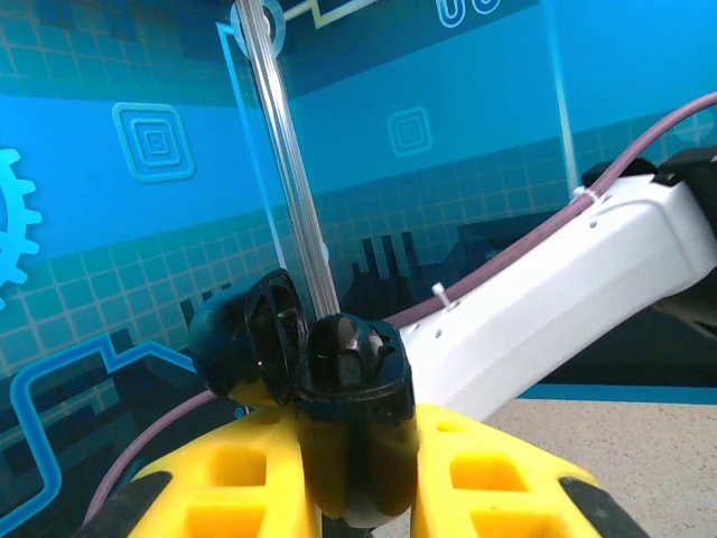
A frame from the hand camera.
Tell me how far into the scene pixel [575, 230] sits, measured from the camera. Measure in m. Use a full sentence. The estimated depth of pixel [575, 230] from the camera is 0.216 m.
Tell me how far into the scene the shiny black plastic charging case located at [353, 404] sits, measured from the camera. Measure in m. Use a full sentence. The estimated depth of the shiny black plastic charging case located at [353, 404] from the camera is 0.070 m.
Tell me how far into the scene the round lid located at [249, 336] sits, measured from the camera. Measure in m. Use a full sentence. The estimated depth of the round lid located at [249, 336] from the camera is 0.076 m.
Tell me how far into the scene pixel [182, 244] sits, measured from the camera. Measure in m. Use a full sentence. The estimated depth of pixel [182, 244] from the camera is 0.669 m.
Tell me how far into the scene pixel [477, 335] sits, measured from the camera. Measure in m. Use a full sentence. The estimated depth of pixel [477, 335] from the camera is 0.201 m.
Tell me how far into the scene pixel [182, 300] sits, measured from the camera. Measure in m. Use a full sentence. The estimated depth of pixel [182, 300] from the camera is 0.657 m.
